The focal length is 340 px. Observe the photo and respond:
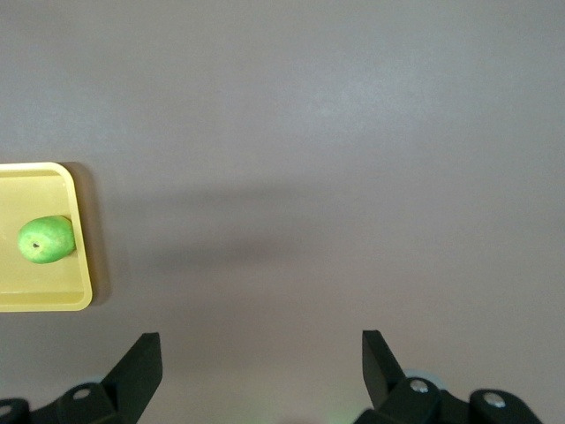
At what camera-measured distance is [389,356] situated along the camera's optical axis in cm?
12.5

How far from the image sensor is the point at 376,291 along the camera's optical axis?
23.25 inches

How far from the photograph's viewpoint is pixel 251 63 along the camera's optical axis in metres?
0.523

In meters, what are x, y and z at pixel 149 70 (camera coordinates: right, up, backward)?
(-0.213, 0.226, -0.535)

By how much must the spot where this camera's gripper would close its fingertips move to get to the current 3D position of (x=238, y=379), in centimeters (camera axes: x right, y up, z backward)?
(-7.6, -25.6, -48.3)

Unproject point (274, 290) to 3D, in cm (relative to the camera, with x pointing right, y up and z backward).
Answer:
(-1.7, -13.5, -60.2)

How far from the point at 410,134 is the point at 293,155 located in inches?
7.27

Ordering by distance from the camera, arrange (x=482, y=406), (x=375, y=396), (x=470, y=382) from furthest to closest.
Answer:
(x=470, y=382)
(x=375, y=396)
(x=482, y=406)

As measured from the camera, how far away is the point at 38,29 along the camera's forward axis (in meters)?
0.533

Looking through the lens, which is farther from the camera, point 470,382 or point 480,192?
point 470,382

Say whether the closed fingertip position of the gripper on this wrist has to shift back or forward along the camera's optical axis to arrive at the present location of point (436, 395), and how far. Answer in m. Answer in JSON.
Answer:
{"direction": "back", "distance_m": 0.064}

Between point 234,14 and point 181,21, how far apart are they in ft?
0.270

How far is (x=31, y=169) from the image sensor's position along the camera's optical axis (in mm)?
555

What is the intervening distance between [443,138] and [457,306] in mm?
288

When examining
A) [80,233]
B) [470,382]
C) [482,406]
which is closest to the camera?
[482,406]

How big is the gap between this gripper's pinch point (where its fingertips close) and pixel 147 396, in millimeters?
54

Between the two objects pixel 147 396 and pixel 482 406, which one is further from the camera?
pixel 147 396

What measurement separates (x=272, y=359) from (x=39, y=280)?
0.454m

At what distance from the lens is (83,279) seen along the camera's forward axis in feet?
1.942

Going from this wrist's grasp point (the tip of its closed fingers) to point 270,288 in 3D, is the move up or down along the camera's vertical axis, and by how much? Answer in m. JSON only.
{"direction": "down", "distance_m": 0.072}

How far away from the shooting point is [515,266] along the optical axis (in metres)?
0.566

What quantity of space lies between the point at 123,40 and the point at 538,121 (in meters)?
0.652

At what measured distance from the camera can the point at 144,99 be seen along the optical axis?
0.546 meters

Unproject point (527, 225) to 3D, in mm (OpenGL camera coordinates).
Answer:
(395, -20, -550)

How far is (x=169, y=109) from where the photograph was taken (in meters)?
0.546

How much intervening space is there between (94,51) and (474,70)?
1.925 ft

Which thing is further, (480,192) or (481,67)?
(480,192)
